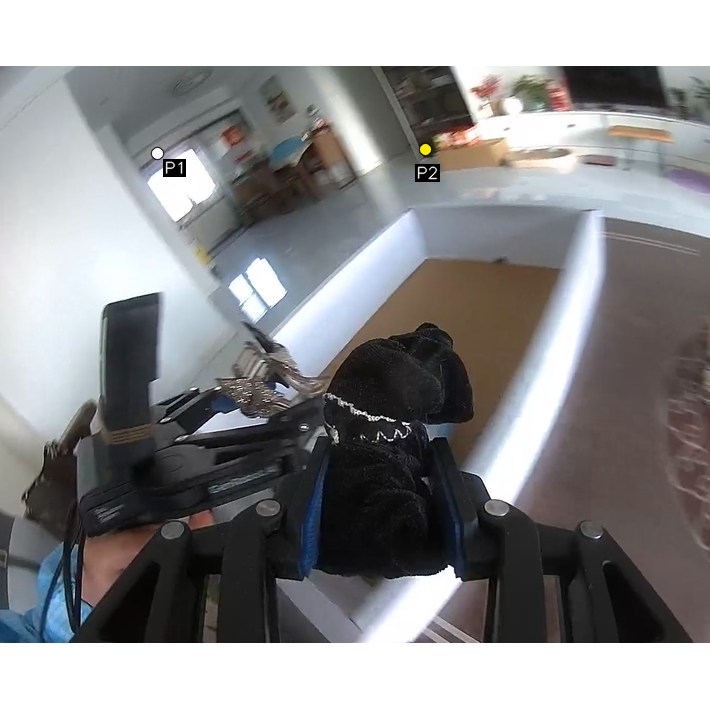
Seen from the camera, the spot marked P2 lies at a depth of 285 cm.
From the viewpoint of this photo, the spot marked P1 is 336 cm away.
